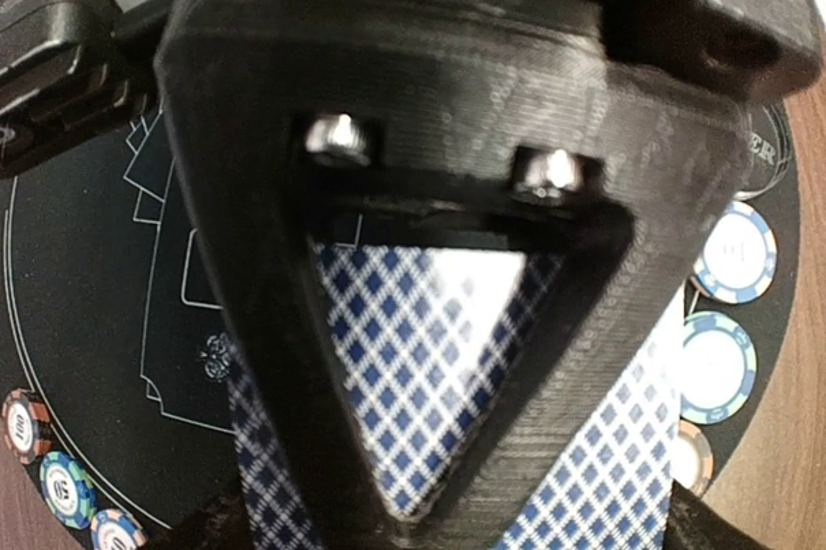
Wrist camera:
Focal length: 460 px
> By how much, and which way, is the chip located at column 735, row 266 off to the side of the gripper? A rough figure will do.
Probably 106 millimeters right.
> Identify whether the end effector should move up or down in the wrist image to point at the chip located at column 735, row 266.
Up from the camera's view.
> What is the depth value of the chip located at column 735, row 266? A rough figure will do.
Around 151 millimeters.
